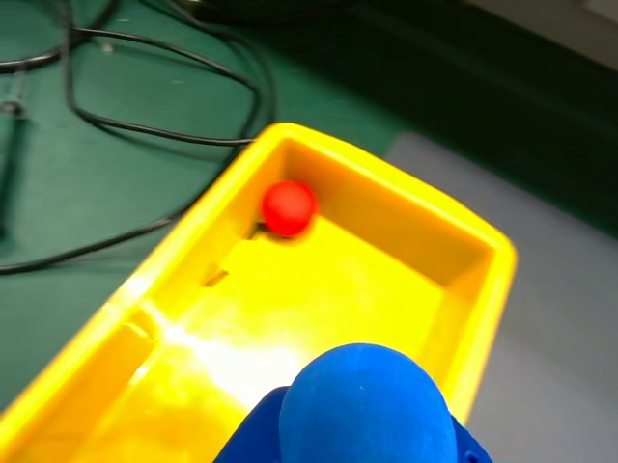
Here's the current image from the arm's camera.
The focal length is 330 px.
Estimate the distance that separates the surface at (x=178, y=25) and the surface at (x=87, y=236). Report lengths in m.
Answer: 0.202
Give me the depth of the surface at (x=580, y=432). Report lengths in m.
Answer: 0.163
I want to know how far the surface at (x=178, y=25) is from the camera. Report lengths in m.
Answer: 0.284
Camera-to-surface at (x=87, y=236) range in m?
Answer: 0.190
